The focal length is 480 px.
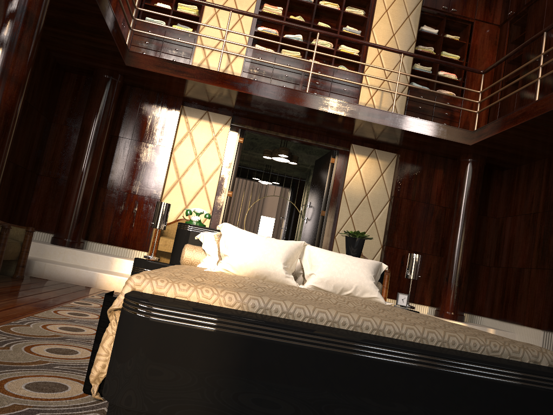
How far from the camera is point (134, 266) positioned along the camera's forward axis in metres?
3.10

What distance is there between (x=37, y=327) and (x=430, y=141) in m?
4.52

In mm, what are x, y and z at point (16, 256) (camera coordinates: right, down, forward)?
(-2071, 394, 3815)

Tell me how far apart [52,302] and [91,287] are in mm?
1234

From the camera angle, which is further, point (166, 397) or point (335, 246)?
point (335, 246)

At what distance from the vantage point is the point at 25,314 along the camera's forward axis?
246 centimetres

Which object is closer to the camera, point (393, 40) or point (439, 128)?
point (439, 128)

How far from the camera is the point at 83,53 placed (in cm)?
479

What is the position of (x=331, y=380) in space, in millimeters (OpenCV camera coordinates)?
(144, 448, 1243)

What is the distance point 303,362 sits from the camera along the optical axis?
124 centimetres

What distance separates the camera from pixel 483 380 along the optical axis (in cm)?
129

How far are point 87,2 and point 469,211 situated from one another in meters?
4.41

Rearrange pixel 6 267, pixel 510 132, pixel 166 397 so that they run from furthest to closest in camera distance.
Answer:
pixel 510 132
pixel 6 267
pixel 166 397

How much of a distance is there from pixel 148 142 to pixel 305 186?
3.00 m

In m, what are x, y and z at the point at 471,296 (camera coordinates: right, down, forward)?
(2.36, 1.08, 5.81)

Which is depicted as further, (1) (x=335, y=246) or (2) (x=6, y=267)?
(1) (x=335, y=246)

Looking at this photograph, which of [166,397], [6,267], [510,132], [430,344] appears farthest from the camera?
[510,132]

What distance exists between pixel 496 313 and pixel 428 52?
3401 mm

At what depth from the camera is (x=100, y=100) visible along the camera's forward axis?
5095 millimetres

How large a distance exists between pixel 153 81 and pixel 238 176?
8.73 feet

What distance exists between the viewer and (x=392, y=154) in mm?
5953

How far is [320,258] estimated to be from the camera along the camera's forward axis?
277cm

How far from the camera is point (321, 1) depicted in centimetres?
623
